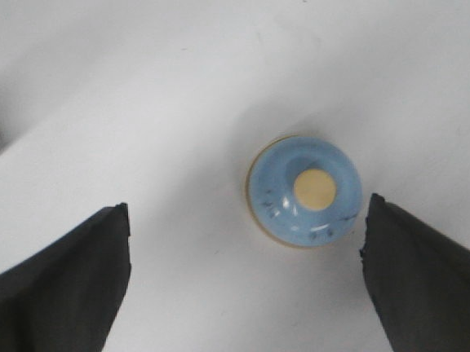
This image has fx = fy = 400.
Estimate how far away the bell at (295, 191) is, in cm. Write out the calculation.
Real span: about 5.6 cm
Endpoints: (246, 191), (361, 191)
Span in pixels = 361 - 246 = 115 px
Distance = focal length * real span / span in pixels = 400 * 5.6 / 115 = 19.5 cm
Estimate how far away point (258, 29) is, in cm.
23.4
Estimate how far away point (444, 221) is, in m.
0.223
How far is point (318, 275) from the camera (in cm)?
21.8
